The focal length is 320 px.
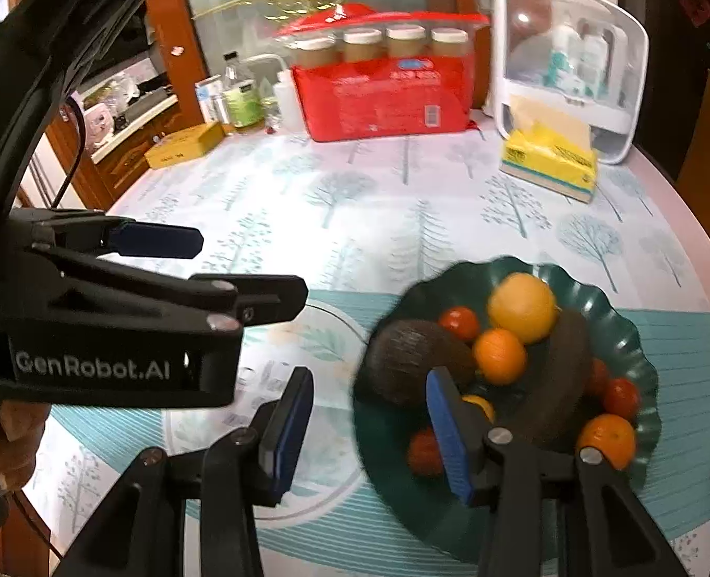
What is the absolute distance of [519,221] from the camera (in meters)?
0.325

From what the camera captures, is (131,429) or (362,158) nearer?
(131,429)

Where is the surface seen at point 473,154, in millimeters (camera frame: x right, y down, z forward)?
(179, -205, 431)

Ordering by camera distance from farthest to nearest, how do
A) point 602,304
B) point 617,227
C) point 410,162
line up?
point 410,162
point 617,227
point 602,304

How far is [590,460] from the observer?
59mm

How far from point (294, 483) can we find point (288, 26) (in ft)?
1.901

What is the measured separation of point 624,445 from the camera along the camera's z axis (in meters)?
0.128

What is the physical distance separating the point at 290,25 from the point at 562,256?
504mm

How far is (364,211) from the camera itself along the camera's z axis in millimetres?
370

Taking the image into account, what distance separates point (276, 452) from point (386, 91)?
0.496 metres

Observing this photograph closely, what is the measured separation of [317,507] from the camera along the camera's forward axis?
179 millimetres

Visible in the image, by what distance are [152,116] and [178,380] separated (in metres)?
1.843

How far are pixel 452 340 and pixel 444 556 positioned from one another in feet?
0.481

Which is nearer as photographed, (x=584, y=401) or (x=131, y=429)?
(x=584, y=401)

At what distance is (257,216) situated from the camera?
1.303 ft

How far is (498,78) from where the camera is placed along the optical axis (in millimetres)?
370

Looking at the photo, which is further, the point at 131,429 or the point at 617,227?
the point at 617,227

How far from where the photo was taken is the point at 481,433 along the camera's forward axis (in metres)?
0.079

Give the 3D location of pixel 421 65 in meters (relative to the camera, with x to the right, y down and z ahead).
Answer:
(0.096, -0.334, 0.385)

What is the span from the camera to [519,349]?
7.38 inches

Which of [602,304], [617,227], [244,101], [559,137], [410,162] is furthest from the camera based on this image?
[244,101]

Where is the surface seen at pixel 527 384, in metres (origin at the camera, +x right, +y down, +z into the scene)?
(0.125, 0.070, 0.201)

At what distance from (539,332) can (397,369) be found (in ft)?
0.365
